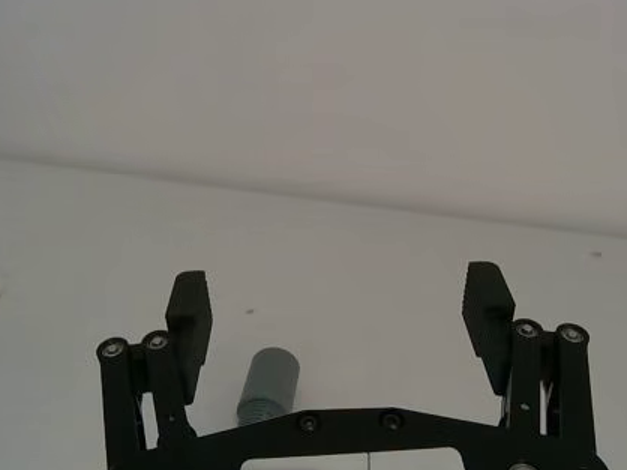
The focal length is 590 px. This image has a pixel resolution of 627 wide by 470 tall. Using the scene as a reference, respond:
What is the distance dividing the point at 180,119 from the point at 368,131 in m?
0.167

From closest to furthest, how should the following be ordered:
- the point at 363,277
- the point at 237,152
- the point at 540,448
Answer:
the point at 540,448
the point at 363,277
the point at 237,152

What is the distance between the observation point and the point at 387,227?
0.492m

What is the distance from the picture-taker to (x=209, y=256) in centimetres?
44.7

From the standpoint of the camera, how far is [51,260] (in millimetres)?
433

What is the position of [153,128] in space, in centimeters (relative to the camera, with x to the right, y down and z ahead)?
(-14.5, -9.7, 53.4)

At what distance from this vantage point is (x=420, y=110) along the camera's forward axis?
48.4 centimetres

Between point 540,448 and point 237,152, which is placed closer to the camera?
point 540,448

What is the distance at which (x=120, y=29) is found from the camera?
0.486 metres

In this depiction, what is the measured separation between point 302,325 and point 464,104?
22.7cm

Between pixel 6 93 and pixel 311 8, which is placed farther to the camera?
pixel 6 93

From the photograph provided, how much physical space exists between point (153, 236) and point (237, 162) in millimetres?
115

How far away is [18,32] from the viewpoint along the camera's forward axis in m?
0.501

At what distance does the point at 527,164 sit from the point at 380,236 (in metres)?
0.142

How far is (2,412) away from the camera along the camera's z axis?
32.3 cm

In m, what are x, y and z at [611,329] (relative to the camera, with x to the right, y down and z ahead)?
(0.203, 0.064, 0.401)

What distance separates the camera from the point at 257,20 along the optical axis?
46.4 centimetres

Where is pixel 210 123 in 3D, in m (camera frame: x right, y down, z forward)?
(-0.091, -0.099, 0.521)

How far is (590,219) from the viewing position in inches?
20.32

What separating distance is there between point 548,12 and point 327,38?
0.166 meters

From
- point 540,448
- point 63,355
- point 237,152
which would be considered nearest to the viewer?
point 540,448

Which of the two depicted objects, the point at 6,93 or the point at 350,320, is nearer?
the point at 350,320

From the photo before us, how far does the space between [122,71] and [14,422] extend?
0.308 meters
